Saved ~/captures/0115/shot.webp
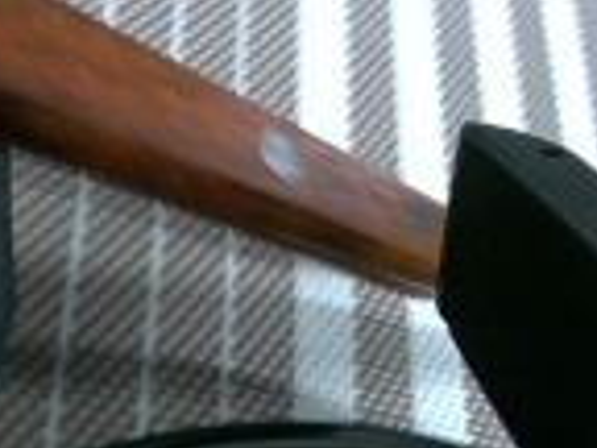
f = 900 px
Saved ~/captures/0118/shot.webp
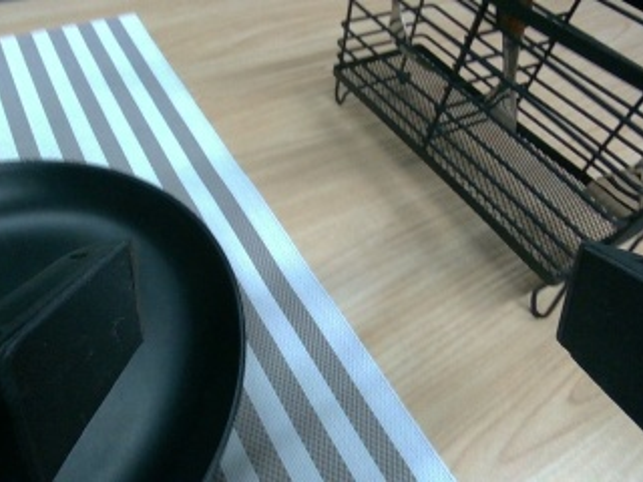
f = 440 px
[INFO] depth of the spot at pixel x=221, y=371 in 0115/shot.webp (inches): 5.4
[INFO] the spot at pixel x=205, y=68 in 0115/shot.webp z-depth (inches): 6.1
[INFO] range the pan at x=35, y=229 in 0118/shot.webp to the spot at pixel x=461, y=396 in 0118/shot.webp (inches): 9.0
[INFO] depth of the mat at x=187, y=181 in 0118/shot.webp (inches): 10.4
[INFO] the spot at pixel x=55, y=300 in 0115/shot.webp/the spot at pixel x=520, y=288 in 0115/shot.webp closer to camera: spot at pixel x=520, y=288 in 0115/shot.webp
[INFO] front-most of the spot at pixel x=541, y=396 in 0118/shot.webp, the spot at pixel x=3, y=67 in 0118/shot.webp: spot at pixel x=541, y=396 in 0118/shot.webp
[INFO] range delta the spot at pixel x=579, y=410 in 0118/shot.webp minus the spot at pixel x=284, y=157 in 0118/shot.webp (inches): -3.0
